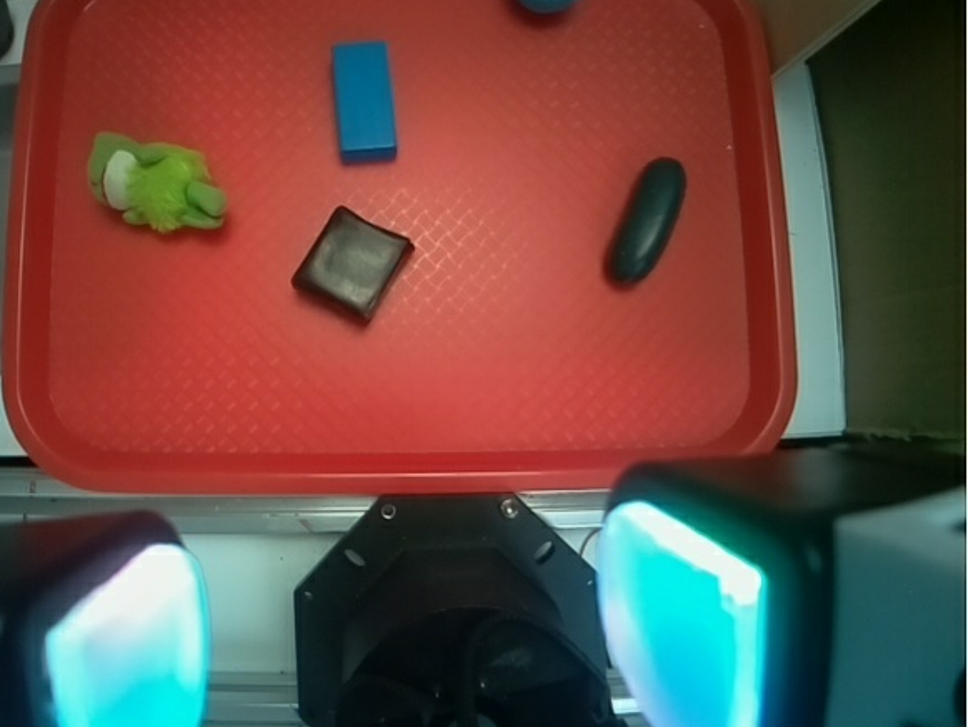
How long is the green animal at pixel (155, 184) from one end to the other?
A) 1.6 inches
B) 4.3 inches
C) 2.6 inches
C
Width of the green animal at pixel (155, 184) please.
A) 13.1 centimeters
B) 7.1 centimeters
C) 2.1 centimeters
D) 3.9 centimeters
D
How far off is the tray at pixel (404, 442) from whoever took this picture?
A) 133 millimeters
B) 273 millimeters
B
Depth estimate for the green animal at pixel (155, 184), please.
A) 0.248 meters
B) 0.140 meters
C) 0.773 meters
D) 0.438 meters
A
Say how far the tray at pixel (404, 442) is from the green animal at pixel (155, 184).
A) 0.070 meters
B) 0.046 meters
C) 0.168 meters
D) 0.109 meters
C
